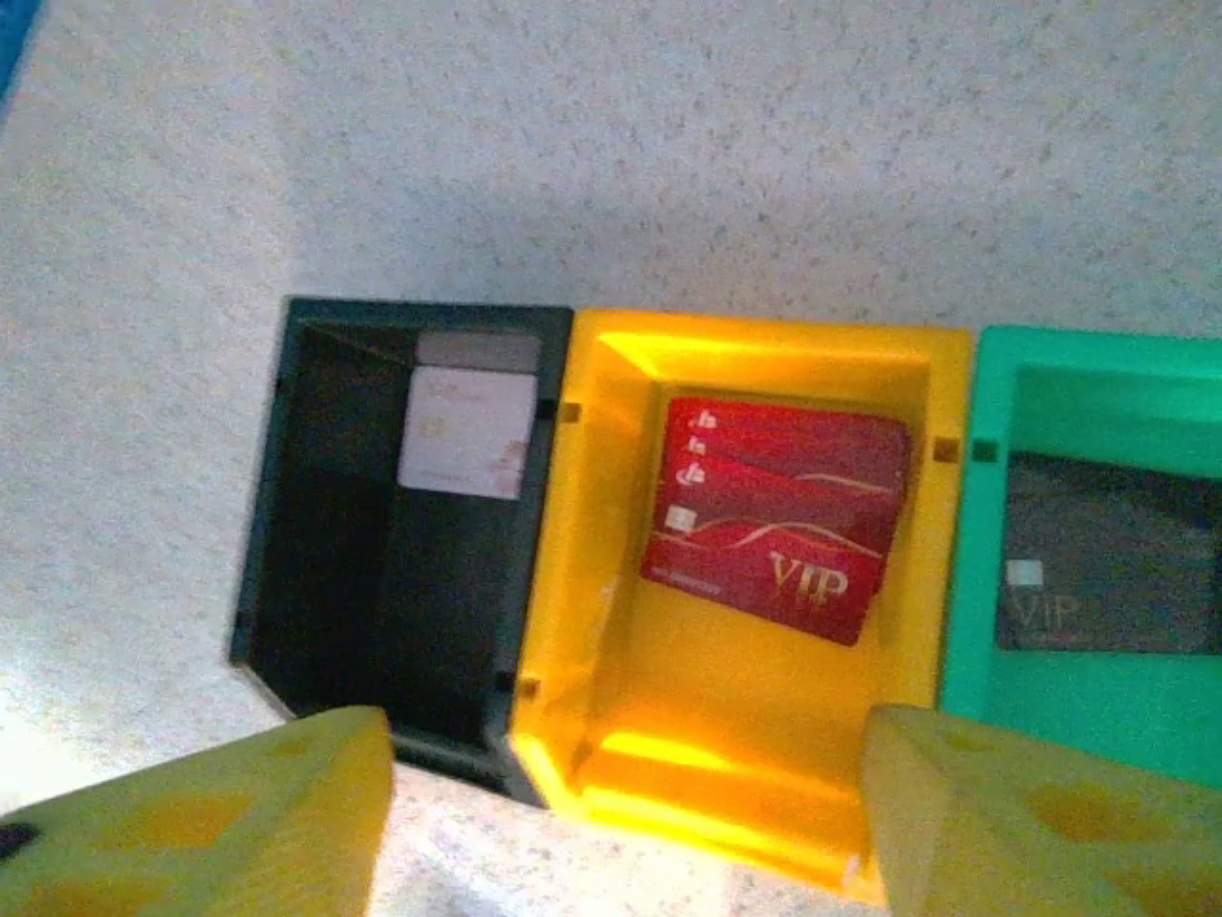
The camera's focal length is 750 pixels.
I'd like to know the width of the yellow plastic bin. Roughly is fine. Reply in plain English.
The physical width of the yellow plastic bin comes out to 12 centimetres.

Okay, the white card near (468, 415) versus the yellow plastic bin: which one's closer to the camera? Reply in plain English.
Depth-wise, of the white card near (468, 415) and the yellow plastic bin, the nearer is the yellow plastic bin.

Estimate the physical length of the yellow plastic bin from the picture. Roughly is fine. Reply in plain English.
The length of the yellow plastic bin is about 18 centimetres.

